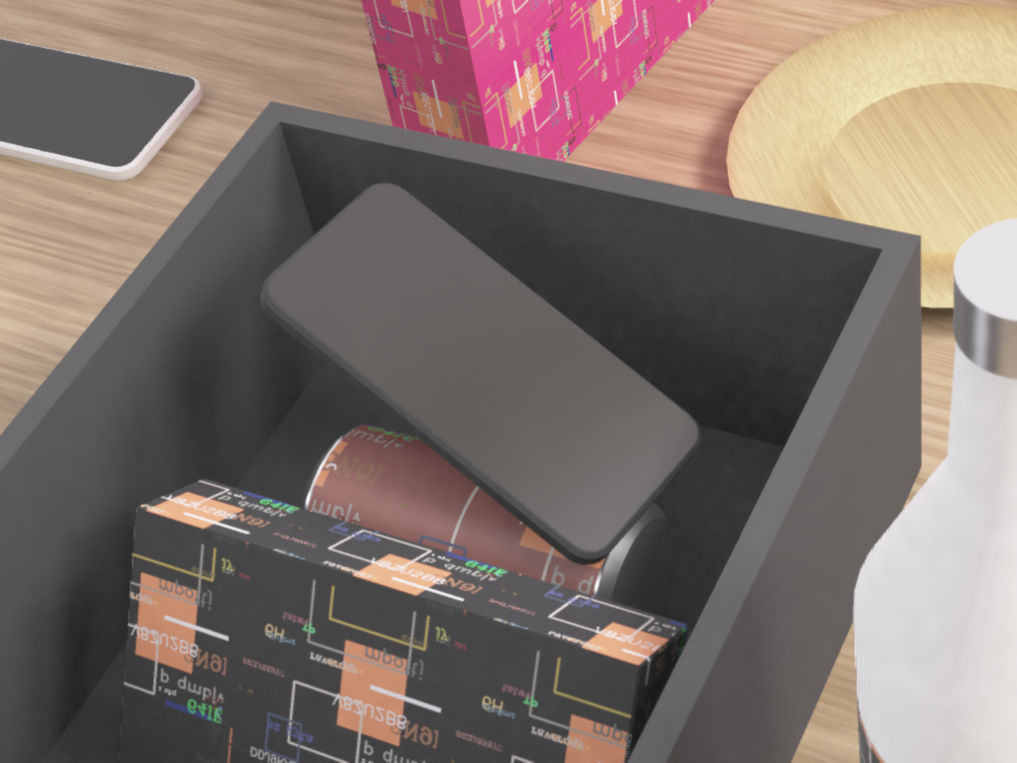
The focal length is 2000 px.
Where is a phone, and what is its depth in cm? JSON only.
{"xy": [483, 372], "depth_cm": 67.8}
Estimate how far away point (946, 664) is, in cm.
46.0
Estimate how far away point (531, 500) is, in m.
0.658
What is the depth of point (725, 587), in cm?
58.4
